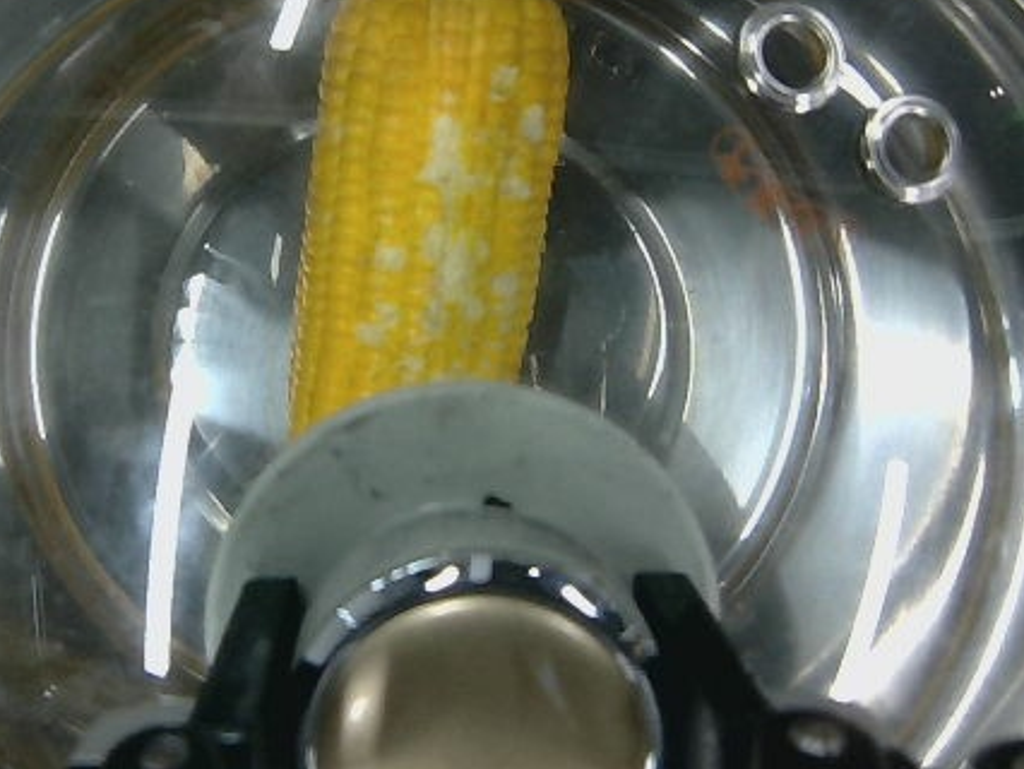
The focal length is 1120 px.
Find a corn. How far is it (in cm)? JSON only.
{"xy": [448, 58], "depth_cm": 21.5}
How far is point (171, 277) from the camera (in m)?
0.274
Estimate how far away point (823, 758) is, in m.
0.106
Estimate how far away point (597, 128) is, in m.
0.265
